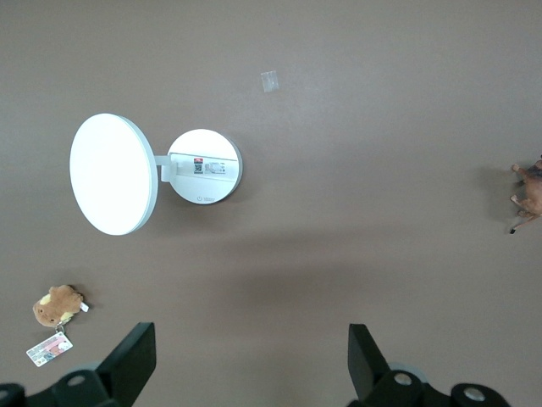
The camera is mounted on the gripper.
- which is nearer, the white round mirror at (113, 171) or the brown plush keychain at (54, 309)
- The white round mirror
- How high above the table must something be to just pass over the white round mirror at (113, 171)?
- 25.5 cm
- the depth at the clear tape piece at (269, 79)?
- 52.1 cm
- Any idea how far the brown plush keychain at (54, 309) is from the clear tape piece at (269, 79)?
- 53.8 cm
